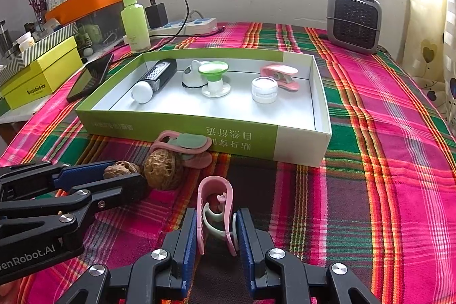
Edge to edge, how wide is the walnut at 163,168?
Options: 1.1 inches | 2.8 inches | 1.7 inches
1.1 inches
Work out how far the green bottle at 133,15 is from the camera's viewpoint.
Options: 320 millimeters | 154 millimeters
320 millimeters
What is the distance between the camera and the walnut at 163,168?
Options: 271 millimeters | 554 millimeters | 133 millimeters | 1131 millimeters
133 millimeters
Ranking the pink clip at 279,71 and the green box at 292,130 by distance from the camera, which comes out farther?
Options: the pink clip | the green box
the pink clip
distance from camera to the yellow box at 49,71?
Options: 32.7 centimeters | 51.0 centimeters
32.7 centimeters
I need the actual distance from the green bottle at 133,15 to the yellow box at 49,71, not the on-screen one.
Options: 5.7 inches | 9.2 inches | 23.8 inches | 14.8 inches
9.2 inches
